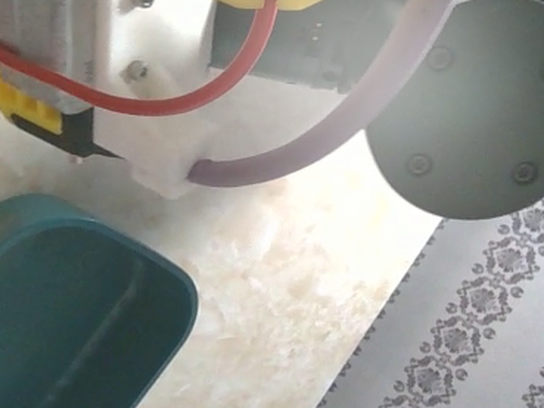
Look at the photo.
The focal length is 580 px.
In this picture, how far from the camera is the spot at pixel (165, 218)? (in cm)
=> Approximately 44.9 cm.
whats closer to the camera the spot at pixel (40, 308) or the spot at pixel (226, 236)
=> The spot at pixel (40, 308) is nearer.
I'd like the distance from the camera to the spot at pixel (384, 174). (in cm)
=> That's 14.8 cm.
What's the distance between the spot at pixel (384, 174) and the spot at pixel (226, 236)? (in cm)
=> About 35.5 cm.
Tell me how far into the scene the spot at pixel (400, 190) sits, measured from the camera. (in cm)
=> Depth: 15.0 cm.
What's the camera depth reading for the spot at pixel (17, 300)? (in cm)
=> About 39.7 cm from the camera.
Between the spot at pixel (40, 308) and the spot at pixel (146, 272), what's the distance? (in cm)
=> About 7.9 cm.
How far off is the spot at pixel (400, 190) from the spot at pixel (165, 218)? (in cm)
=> Best guess: 32.0 cm.
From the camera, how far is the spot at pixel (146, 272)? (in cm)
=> Looks like 44.5 cm.
